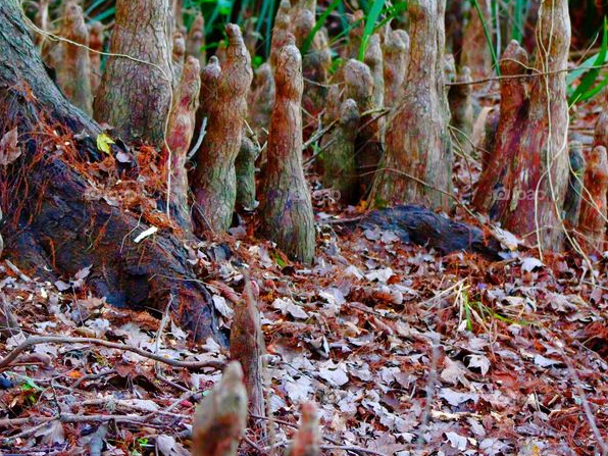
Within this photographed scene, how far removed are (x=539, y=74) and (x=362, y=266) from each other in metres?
1.72

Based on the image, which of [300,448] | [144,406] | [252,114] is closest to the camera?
[300,448]

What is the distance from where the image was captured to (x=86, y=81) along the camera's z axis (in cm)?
641

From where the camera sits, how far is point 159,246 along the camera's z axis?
183 inches

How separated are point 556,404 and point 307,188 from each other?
1.86 meters

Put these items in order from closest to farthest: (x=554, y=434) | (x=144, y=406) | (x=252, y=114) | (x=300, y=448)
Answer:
(x=300, y=448), (x=144, y=406), (x=554, y=434), (x=252, y=114)

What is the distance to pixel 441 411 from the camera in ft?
14.8

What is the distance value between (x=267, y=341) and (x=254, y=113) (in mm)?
2498

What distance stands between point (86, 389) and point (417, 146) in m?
3.13

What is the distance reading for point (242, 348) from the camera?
11.7 ft

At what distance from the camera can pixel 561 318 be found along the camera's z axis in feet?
18.4

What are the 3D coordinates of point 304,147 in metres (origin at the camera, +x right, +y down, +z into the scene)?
(0.00, -0.56, 6.95)

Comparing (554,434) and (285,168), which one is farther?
(285,168)

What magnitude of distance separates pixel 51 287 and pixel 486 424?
2032 millimetres

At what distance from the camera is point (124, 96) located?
5.33 metres

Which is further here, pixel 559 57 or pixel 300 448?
pixel 559 57

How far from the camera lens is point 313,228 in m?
5.64

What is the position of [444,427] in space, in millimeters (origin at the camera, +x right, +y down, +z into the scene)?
(606, 865, 4352)

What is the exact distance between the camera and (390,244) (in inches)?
238

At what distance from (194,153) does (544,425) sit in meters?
2.28

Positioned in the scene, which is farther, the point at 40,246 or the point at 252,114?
the point at 252,114

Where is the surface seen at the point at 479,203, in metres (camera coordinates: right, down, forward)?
(1.16, -0.16, 6.63)

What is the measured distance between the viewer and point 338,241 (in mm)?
6007
